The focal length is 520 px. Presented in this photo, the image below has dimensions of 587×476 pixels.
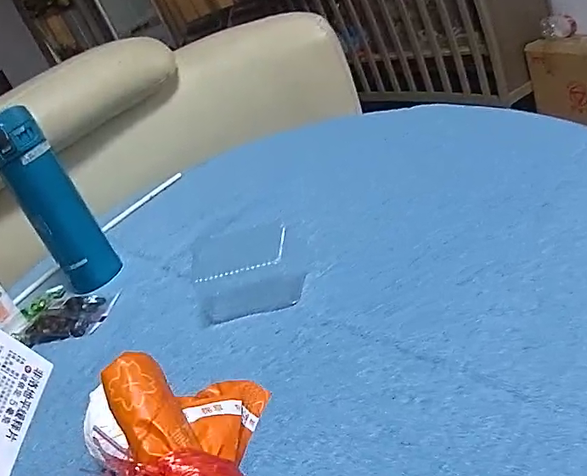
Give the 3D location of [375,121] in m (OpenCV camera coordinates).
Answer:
(0.113, -0.164, 0.706)

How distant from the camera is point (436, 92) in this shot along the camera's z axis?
2.16m

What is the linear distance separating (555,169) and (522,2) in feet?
6.19

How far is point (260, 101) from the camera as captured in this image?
3.040ft

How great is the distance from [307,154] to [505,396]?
0.47 meters

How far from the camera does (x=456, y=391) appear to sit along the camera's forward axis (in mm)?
263

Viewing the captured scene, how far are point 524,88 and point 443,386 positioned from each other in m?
2.05

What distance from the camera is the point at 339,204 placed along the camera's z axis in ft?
1.68

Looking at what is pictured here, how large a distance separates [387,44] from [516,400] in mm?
2195

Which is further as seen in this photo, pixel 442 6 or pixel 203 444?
pixel 442 6

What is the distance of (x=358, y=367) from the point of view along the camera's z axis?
30.2 cm

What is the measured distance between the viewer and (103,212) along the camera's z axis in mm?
790

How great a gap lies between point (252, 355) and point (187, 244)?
23.1cm

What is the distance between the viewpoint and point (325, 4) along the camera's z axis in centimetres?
228.6

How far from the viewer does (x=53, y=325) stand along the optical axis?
1.558 feet

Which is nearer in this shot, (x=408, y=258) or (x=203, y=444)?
(x=203, y=444)

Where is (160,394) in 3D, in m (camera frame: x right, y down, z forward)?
(-0.035, 0.041, 0.131)

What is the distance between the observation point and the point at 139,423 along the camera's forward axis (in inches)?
4.88

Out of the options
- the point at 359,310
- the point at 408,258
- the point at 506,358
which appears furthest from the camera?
the point at 408,258

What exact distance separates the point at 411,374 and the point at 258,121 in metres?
0.72

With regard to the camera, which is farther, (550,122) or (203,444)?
(550,122)

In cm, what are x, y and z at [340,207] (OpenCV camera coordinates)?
(4.4, -3.0, 50.1)

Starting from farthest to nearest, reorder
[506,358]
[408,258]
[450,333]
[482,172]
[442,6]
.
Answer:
[442,6], [482,172], [408,258], [450,333], [506,358]
